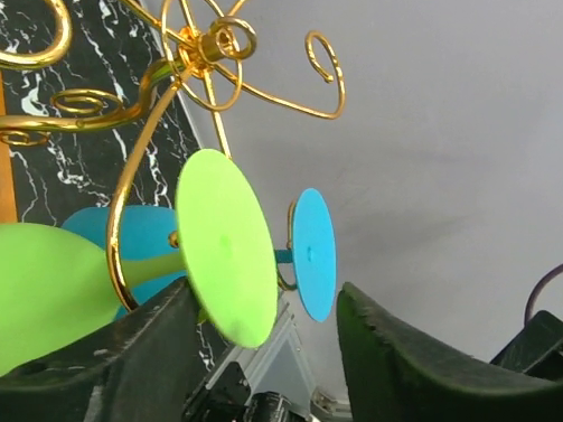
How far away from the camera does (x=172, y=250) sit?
0.259 metres

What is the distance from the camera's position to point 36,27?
48.1 centimetres

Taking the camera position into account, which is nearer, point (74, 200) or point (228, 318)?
point (228, 318)

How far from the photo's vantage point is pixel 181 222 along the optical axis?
0.138 metres

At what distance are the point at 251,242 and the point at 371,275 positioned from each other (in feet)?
1.897

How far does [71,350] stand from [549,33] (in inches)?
22.33

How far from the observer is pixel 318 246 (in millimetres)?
261

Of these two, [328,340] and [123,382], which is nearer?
[123,382]

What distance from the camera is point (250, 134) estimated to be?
700 millimetres

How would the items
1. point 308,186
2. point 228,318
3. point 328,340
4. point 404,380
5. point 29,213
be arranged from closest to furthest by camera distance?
1. point 404,380
2. point 228,318
3. point 29,213
4. point 308,186
5. point 328,340

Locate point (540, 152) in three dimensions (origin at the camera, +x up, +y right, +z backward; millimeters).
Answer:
(70, 314, -540)

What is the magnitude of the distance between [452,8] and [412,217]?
0.277 meters

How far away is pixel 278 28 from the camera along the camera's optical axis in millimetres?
614

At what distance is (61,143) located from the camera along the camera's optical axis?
484mm

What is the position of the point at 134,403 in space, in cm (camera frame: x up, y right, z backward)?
(-3.4, -2.6, -7.5)

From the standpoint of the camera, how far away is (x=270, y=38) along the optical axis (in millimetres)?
624

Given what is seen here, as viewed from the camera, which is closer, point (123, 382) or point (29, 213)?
point (123, 382)

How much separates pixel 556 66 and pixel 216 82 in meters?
0.450

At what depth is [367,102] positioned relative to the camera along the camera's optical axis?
0.604 m

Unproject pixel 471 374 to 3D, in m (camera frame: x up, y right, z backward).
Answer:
(-0.025, 0.029, -0.067)

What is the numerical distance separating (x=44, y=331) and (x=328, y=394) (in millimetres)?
814

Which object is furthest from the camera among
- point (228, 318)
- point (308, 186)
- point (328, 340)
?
point (328, 340)

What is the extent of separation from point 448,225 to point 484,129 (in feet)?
0.478
